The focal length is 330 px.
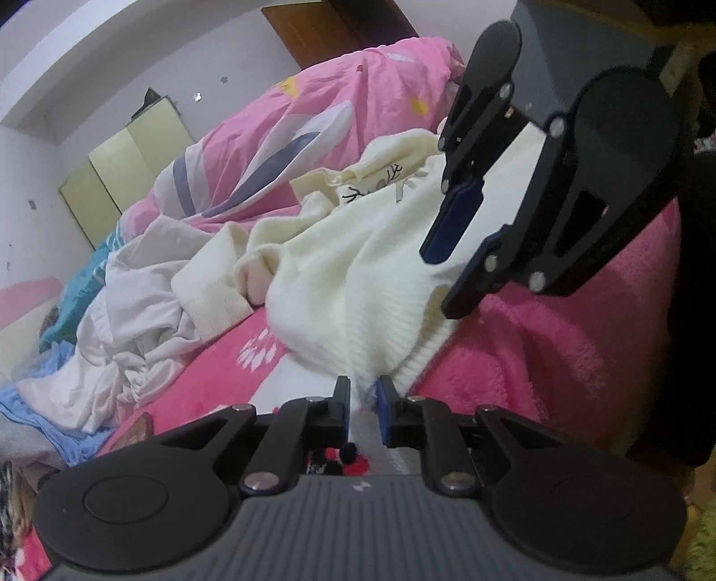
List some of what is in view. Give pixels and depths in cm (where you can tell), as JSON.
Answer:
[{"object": "hot-pink fleece blanket", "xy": [560, 349], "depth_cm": 14.9}, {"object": "cream knit sweater", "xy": [340, 268]}, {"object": "pale pink patterned duvet", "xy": [313, 134], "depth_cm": 53.2}]

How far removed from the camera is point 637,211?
0.067 metres

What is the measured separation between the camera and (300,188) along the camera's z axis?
516 mm

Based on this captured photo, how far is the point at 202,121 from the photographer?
2005 mm

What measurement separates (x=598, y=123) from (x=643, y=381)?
0.526 feet

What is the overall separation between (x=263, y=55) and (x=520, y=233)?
8.888ft

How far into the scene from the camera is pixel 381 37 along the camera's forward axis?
1843 mm

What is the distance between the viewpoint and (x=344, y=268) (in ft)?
0.867

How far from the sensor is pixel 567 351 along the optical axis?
148 mm

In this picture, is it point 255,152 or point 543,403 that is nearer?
point 543,403

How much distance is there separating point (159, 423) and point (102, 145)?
7.683ft

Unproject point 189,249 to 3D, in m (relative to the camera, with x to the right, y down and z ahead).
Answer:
(-0.267, -0.093, 0.472)

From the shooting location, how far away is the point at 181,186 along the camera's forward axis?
54.5 centimetres

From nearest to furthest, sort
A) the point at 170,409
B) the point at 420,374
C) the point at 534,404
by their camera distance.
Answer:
1. the point at 534,404
2. the point at 420,374
3. the point at 170,409

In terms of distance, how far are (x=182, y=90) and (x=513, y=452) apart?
2.814 m

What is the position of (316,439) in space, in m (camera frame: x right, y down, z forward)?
(-0.014, 0.040, 0.097)

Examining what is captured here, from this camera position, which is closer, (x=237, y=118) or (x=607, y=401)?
(x=607, y=401)

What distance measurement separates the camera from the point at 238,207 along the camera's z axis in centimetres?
52.1
